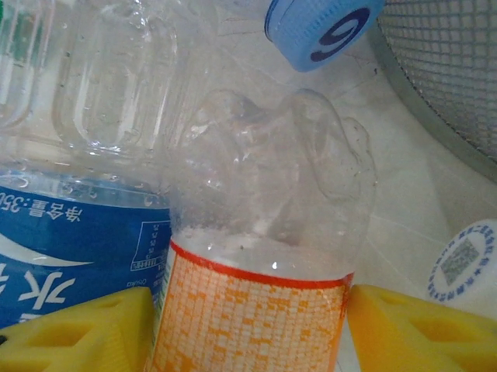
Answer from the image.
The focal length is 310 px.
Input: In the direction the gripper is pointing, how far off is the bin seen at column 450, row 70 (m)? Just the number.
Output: 0.016
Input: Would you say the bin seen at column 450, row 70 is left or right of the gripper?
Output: right
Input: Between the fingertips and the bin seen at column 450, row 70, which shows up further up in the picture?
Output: the bin seen at column 450, row 70
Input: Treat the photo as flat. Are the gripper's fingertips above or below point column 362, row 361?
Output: above
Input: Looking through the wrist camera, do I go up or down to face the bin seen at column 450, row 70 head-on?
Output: up
